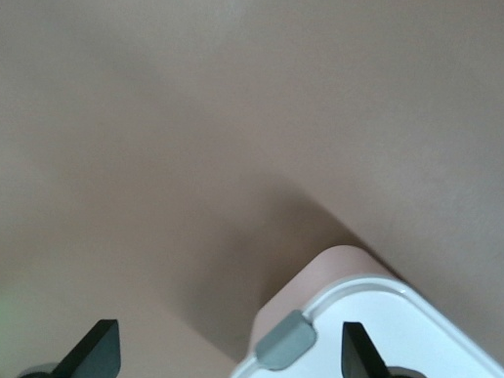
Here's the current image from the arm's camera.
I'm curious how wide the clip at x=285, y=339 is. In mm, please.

36 millimetres.

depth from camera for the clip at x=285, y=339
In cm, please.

35.8 centimetres.

